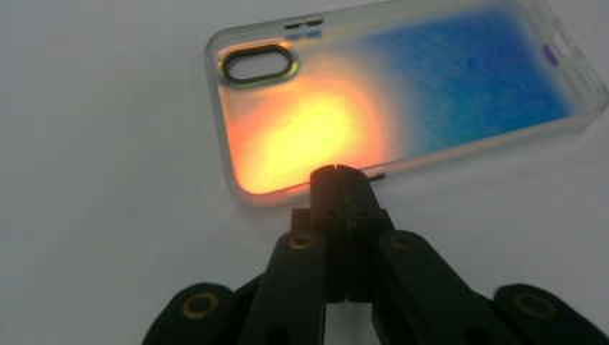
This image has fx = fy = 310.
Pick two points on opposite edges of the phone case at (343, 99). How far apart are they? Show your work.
True size ≈ 16.0 cm
Opposite edges: (215, 124), (582, 54)
Size in the image = √((582 - 215)² + (124 - 54)²) = 374 px
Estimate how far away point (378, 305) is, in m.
0.07
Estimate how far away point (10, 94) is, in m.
0.13
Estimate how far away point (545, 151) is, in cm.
12.2
